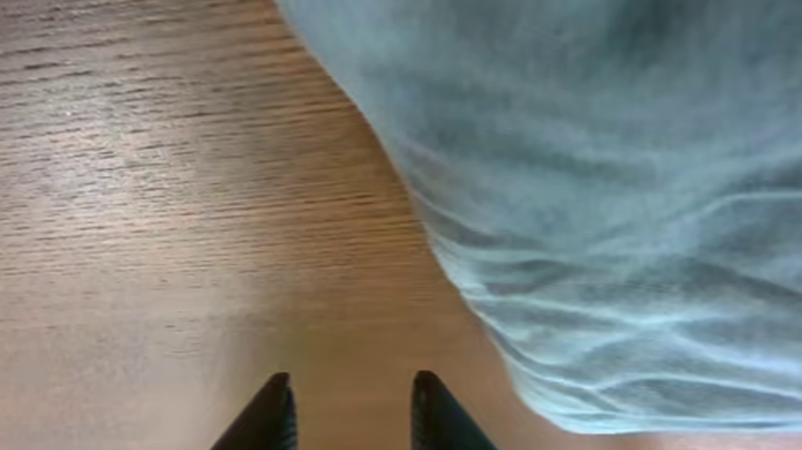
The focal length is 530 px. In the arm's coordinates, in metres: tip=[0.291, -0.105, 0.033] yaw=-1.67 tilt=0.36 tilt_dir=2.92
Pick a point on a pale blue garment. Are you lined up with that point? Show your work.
Pale blue garment: pixel (606, 72)
Going straight down, the gripper lands at: (363, 220)
Gap right in the picture ≈ 0.040 m
Gap up in the picture ≈ 0.046 m
Picture right, in the arm's axes = (cos(yaw), sin(yaw)) = (cos(-1.67), sin(-1.67)) = (-0.099, -0.995)
Picture up, in the arm's axes = (-sin(yaw), cos(yaw)) = (0.995, -0.099)
Move = gap right × picture right + gap up × picture up = 0.040 × (-0.099, -0.995) + 0.046 × (0.995, -0.099) = (0.042, -0.044) m
Target = tip + move = (0.291, -0.105) + (0.042, -0.044) = (0.333, -0.149) m
Length of the move = √(0.042² + (-0.044)²) = 0.061 m
Lined up (within 0.02 m)? 0.061 ≥ 0.02, so no
